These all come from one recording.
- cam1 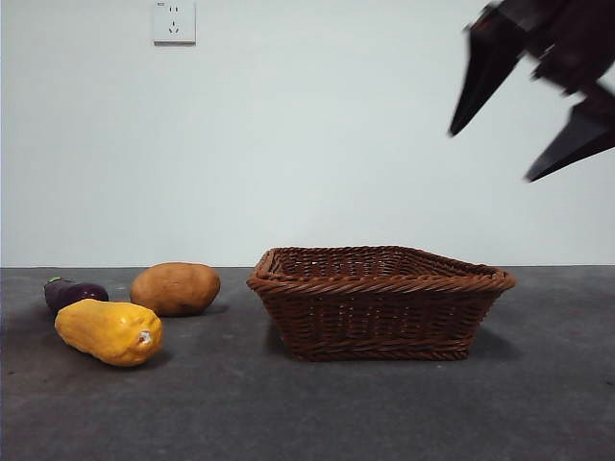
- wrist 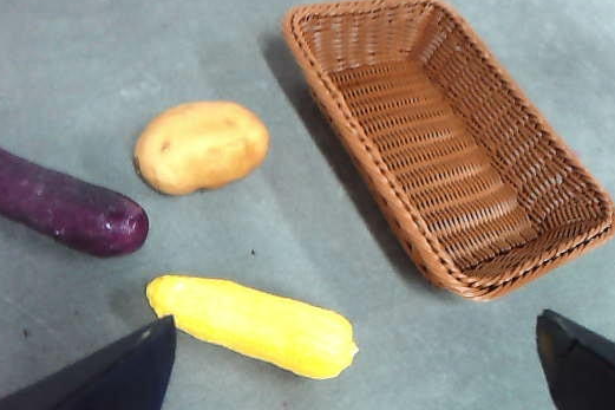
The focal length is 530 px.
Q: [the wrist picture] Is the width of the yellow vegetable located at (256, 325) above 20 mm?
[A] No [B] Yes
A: B
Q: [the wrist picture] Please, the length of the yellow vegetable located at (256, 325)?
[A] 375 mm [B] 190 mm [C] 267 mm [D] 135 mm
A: D
